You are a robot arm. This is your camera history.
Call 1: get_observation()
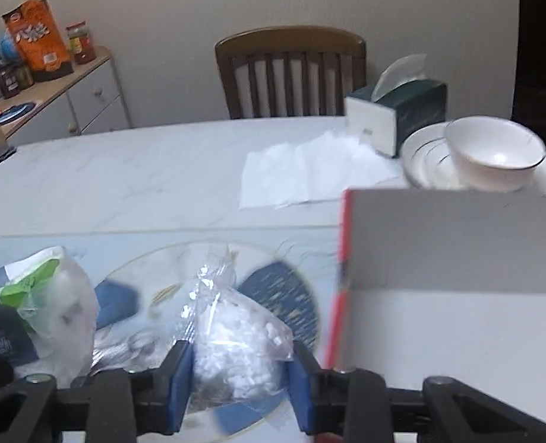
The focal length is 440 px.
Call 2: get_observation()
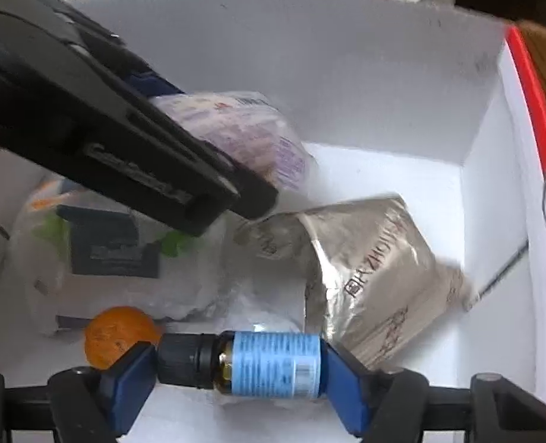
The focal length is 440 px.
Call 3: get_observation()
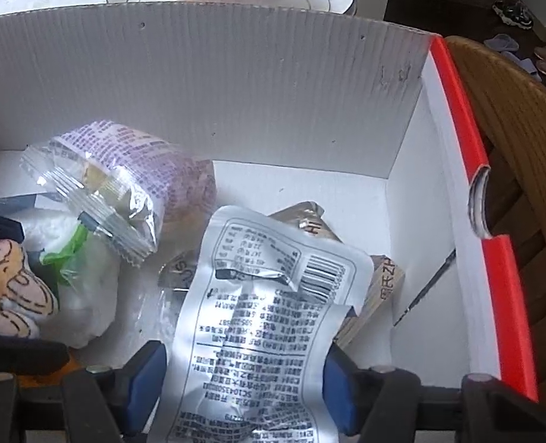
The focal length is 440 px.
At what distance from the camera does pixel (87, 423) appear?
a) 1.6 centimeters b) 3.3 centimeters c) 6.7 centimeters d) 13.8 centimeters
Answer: c) 6.7 centimeters
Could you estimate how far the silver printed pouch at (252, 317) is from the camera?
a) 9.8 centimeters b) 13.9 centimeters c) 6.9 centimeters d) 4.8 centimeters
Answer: b) 13.9 centimeters
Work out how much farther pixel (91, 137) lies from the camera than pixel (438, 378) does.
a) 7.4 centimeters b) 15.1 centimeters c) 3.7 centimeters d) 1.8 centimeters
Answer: c) 3.7 centimeters
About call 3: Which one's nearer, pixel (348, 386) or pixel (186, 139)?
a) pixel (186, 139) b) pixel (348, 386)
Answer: b) pixel (348, 386)
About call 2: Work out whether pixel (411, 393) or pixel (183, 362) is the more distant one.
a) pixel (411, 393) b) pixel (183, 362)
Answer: b) pixel (183, 362)
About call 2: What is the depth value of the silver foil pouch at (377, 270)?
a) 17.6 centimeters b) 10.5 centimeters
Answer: a) 17.6 centimeters
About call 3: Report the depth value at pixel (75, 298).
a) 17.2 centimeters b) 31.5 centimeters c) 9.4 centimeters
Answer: a) 17.2 centimeters
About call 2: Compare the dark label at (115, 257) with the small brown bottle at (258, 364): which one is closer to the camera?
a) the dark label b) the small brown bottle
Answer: b) the small brown bottle
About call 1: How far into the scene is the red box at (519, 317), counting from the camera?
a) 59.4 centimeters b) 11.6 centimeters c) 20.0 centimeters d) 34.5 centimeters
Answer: d) 34.5 centimeters
